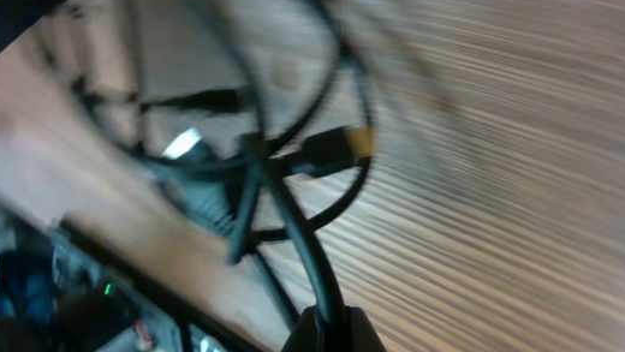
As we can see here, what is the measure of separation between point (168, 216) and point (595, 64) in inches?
13.02

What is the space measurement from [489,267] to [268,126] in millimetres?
148

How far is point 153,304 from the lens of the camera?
1.301 feet

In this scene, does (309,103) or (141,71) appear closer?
(309,103)

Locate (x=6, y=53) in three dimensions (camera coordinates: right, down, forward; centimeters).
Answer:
(-30.7, -12.3, 41.0)

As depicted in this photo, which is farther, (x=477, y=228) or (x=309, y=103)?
(x=309, y=103)

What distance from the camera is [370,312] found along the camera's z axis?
0.846ft

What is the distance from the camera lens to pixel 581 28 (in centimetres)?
13.3

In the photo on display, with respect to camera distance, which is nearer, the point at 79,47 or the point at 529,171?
the point at 529,171

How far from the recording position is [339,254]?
0.252 m

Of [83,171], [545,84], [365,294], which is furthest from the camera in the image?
[83,171]

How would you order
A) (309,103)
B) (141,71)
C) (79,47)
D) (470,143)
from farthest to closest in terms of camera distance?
(79,47)
(141,71)
(309,103)
(470,143)

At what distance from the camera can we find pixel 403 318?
24.3 cm

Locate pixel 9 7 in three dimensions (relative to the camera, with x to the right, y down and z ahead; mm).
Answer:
(-151, -84, 205)

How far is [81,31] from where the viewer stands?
315mm

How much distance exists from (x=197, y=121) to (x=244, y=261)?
116mm

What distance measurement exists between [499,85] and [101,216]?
43.3 centimetres

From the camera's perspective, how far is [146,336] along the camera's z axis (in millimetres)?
415

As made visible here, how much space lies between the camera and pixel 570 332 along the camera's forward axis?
0.181 m

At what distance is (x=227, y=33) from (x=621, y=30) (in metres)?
0.189

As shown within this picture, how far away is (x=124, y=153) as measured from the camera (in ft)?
1.161

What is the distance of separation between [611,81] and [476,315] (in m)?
0.136

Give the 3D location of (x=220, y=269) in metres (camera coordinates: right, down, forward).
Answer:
(-0.080, 0.082, 0.346)
